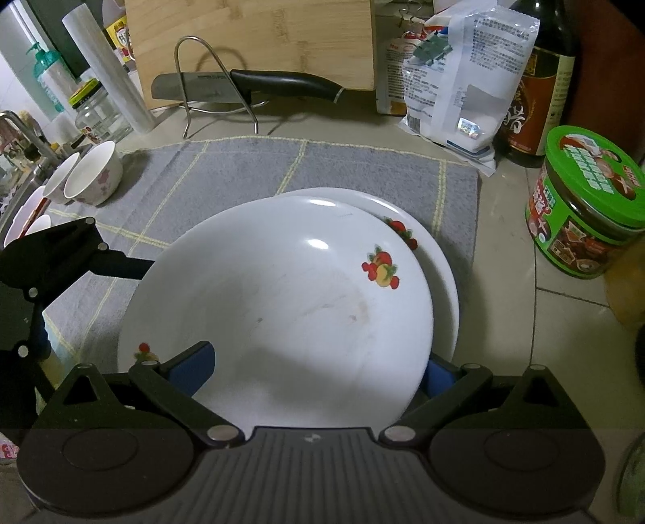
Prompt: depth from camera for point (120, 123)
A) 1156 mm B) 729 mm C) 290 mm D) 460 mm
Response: D

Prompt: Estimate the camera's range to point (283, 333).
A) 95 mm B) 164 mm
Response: B

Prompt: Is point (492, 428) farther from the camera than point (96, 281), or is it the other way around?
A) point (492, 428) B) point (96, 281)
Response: B

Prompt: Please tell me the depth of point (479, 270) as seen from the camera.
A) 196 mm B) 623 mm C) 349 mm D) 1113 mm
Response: A

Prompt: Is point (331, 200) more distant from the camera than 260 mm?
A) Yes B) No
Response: B

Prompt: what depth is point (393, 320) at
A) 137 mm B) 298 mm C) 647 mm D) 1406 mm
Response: A

